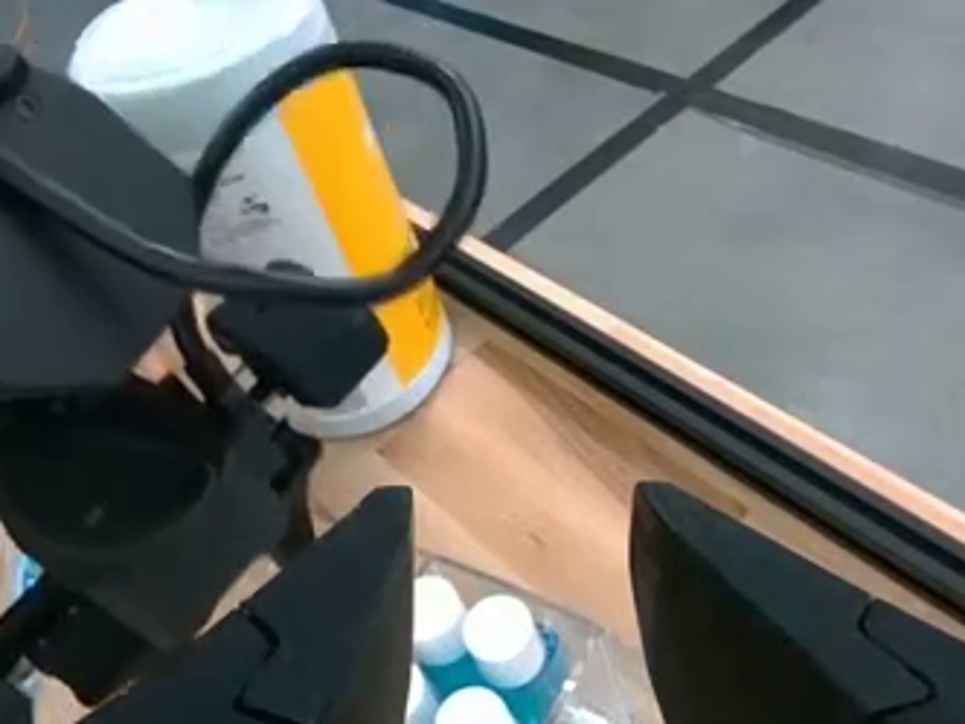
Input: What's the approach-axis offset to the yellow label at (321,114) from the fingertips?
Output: 29.2 cm
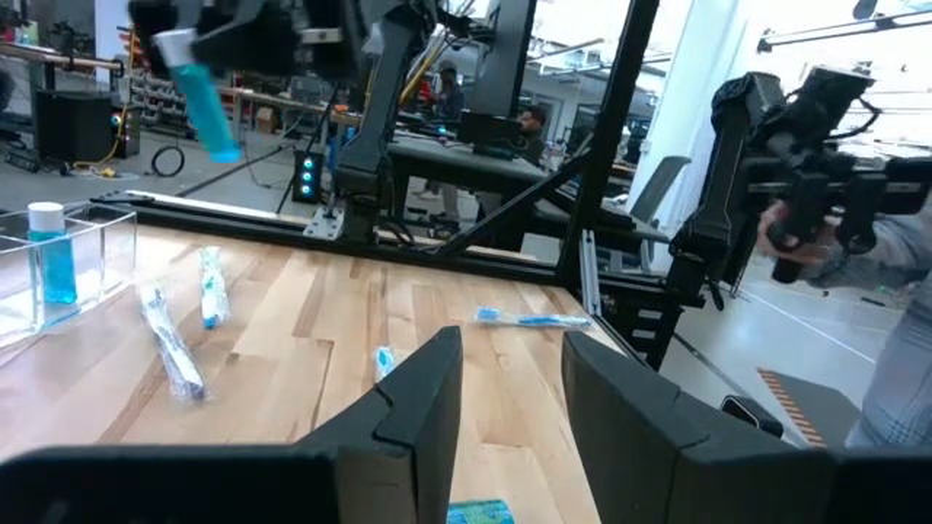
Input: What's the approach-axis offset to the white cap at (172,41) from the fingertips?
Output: 22.5 cm
